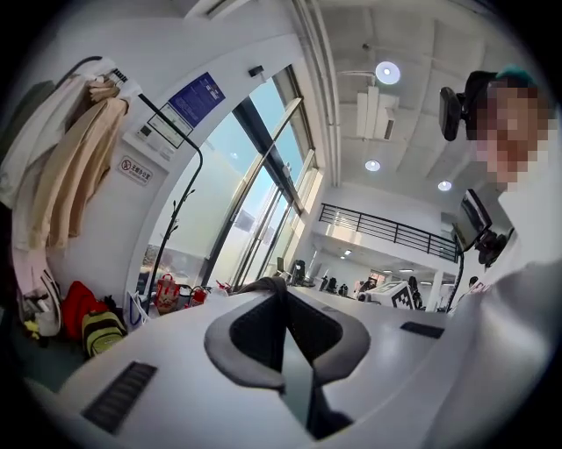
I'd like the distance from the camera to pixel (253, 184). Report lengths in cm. Somewhere near 214.3 cm.
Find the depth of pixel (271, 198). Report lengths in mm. About 2678 mm.
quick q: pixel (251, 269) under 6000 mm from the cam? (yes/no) yes
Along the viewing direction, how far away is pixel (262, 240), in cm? Somewhere near 273.5 cm.
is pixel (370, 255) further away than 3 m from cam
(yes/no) yes
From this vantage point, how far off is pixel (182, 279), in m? Its depth is about 1.458 m.
